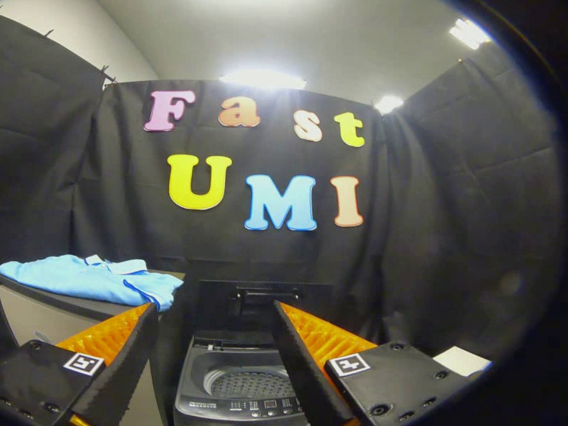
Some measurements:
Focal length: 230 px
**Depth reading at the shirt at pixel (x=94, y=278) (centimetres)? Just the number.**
27

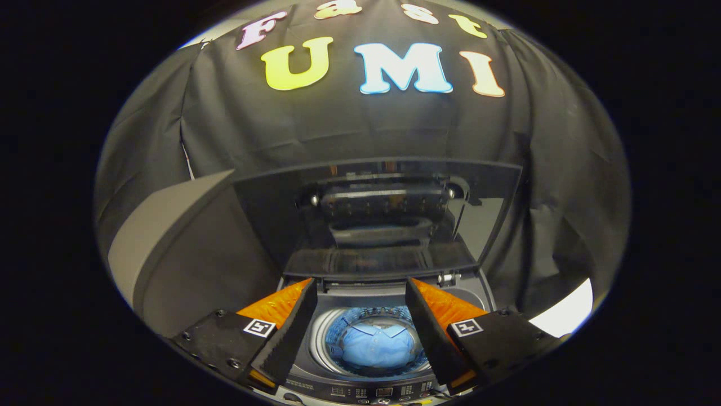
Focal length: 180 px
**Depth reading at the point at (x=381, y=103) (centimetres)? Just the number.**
54

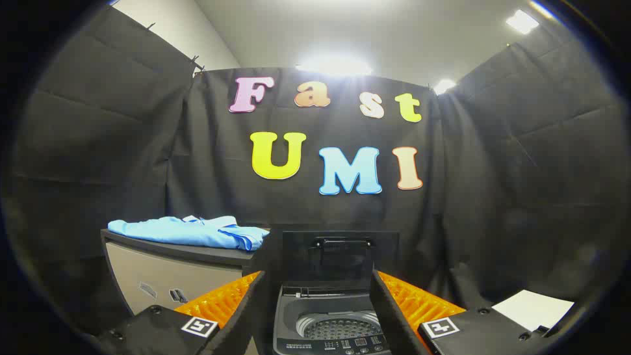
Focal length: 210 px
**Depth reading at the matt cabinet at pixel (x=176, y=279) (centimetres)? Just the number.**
27

